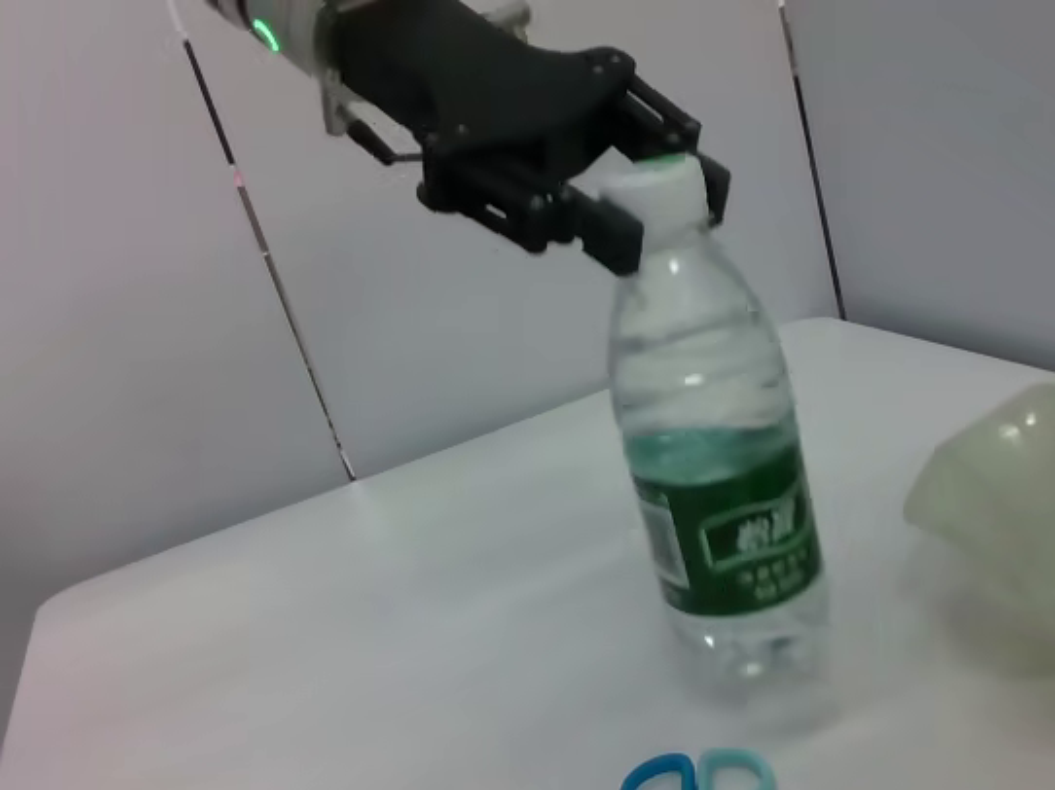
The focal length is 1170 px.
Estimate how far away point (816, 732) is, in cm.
42.6
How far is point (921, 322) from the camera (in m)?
0.85
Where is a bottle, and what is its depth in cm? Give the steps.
Location: (697, 368)
Opposite edges: (624, 440), (792, 406)
Size in the image = √((792 - 624)² + (440 - 406)²) = 171 px
Actual size ≈ 5.8 cm
Distance = focal length · actual size / size in the image = 1170 · 5.8 / 171 = 39.7 cm
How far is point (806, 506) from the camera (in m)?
0.41
